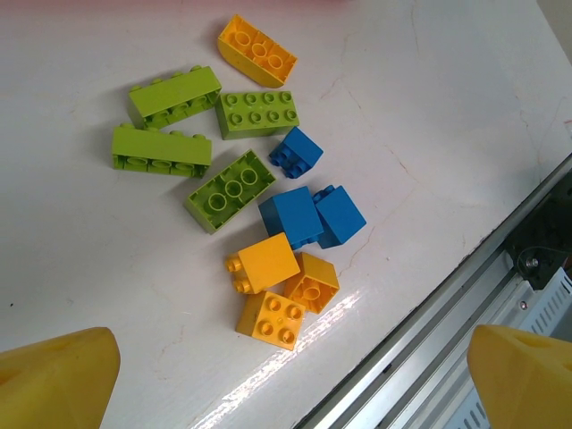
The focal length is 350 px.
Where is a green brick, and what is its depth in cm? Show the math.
Position in the image: (147, 151)
Edges: (112, 144), (210, 157)
Size in the image = √((210 − 112)² + (157 − 144)²) = 99 px
Real size ≈ 6.2 cm
Distance = focal length × real size / size in the image = 350 × 6.2 / 99 = 21.9 cm
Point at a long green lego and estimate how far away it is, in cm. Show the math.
Position in the image: (215, 203)
Edges: (196, 219), (262, 163)
Size in the image = √((262 − 196)² + (219 − 163)²) = 87 px
Real size ≈ 6.6 cm
Distance = focal length × real size / size in the image = 350 × 6.6 / 87 = 26.6 cm
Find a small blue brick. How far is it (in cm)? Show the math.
Position in the image: (297, 154)
Edges: (283, 169), (310, 139)
Size in the image = √((310 − 283)² + (169 − 139)²) = 40 px
Real size ≈ 3.3 cm
Distance = focal length × real size / size in the image = 350 × 3.3 / 40 = 28.9 cm
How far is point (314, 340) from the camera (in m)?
0.28
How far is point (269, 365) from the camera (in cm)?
26.3
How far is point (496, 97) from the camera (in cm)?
45.4
